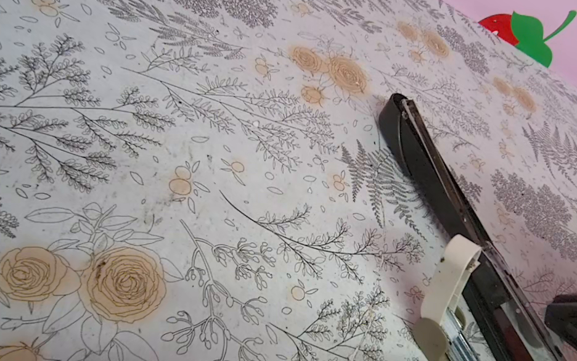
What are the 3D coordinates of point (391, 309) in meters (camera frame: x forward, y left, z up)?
(0.274, -0.071, -0.084)

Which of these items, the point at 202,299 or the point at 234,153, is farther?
the point at 234,153

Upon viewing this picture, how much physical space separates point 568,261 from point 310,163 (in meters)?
0.293

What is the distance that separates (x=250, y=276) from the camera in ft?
0.812

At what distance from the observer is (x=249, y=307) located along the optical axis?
9.31 inches

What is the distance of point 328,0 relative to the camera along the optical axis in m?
0.449

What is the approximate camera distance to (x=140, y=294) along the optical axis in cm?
21.9

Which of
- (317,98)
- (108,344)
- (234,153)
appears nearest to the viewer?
(108,344)

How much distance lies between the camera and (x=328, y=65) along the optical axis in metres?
0.392

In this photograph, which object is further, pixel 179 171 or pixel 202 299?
pixel 179 171

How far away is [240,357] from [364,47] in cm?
31.9

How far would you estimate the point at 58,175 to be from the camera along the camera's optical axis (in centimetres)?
23.8

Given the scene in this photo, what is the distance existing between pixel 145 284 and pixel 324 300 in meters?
0.106

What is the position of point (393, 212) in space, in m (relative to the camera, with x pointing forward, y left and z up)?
(0.325, -0.085, -0.025)

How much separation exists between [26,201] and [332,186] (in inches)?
7.38

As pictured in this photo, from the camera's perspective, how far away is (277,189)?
290 mm

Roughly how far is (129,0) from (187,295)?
0.214 metres

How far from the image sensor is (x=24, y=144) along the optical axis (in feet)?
0.788

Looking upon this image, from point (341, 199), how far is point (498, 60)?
1.267ft

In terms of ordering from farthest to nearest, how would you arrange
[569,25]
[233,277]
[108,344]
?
[569,25] > [233,277] > [108,344]

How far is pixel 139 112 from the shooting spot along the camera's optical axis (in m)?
0.281

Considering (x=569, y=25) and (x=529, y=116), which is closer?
(x=529, y=116)

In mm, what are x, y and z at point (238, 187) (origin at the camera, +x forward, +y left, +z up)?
(279, 32, -6)
